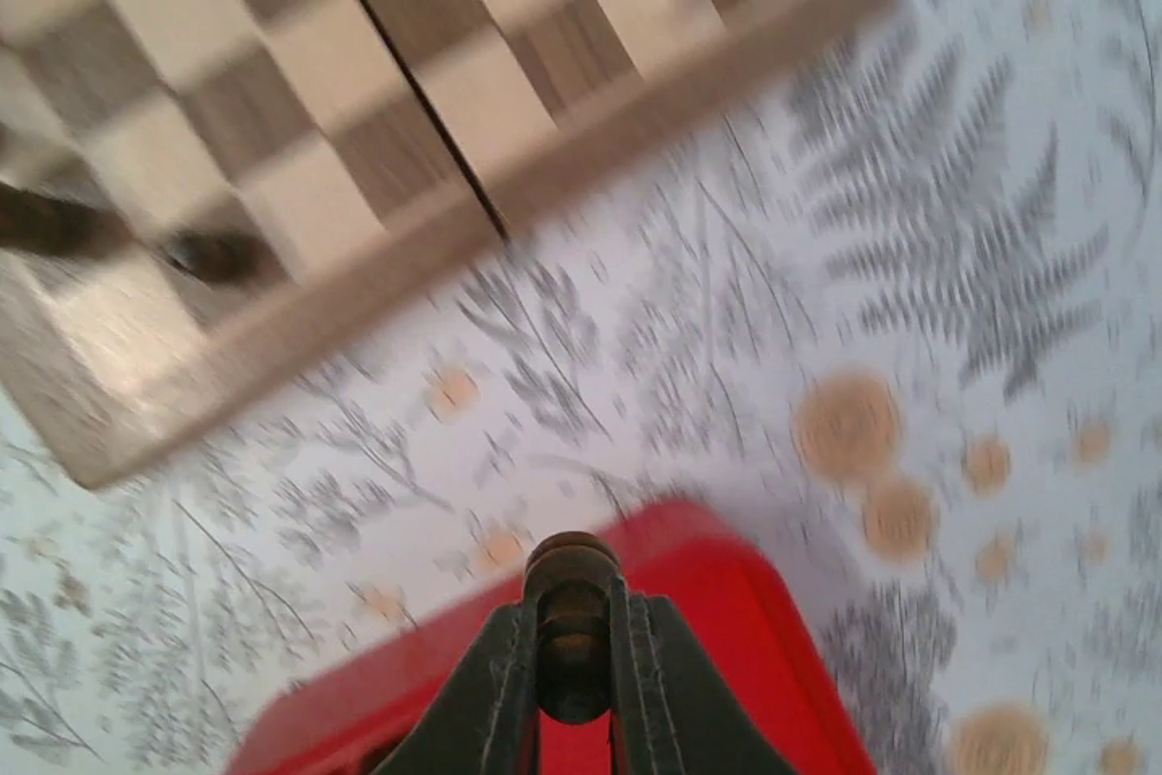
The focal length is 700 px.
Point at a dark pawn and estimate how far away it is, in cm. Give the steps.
Pixel: (0, 217)
Edges: (10, 249), (22, 190)
Size in the image = √((22 − 10)² + (249 − 190)²) = 60 px
Actual size ≈ 1.5 cm
Depth = focal length × actual size / size in the image = 700 × 1.5 / 60 = 17.5 cm
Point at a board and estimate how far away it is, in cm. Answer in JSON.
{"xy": [247, 125], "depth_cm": 19.3}
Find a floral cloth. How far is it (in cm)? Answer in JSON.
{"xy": [878, 330], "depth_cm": 24.6}
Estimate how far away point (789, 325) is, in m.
0.242
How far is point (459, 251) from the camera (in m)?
0.203
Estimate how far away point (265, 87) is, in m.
0.193
